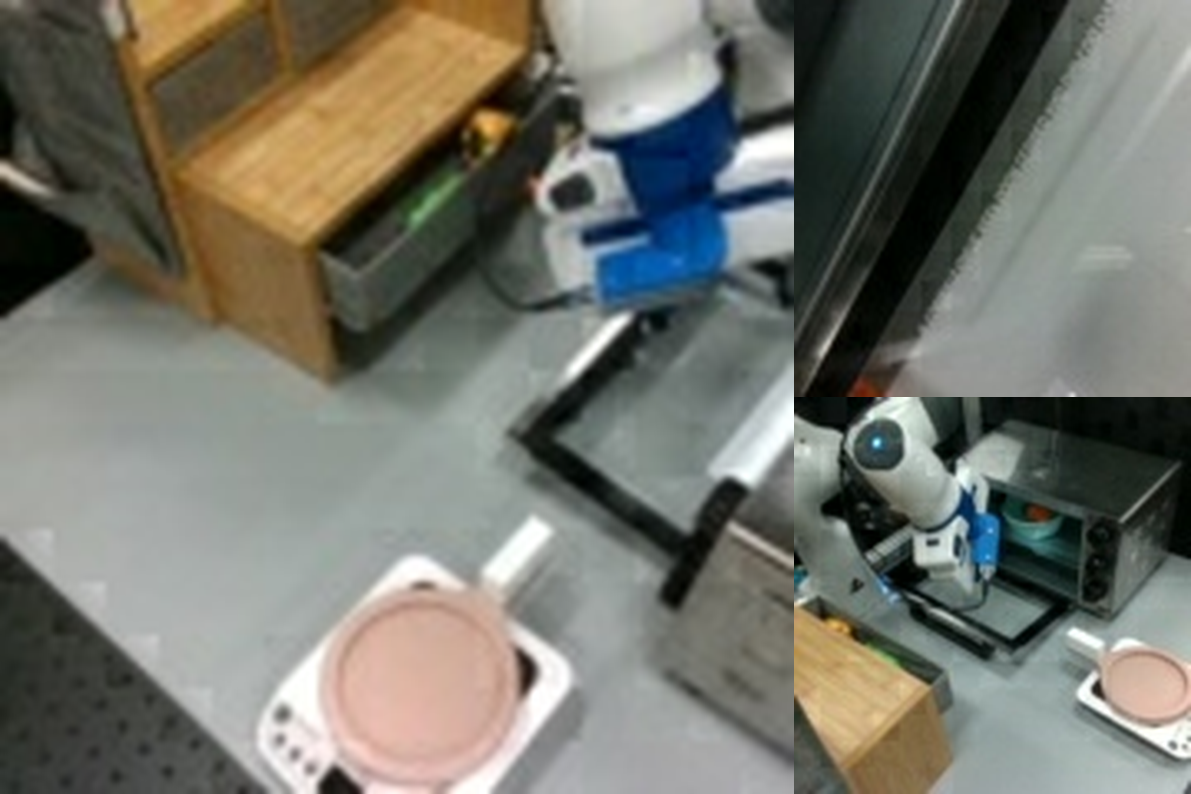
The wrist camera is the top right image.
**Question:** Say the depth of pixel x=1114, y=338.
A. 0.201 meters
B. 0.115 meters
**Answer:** A

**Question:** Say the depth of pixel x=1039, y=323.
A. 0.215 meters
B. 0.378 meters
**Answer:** A

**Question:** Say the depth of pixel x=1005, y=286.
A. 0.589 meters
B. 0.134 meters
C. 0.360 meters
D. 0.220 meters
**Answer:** D

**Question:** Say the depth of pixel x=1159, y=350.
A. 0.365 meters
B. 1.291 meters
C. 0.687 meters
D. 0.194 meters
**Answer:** D

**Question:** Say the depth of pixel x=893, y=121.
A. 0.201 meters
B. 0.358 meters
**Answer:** A

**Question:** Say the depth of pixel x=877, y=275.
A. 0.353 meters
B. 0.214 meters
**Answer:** B

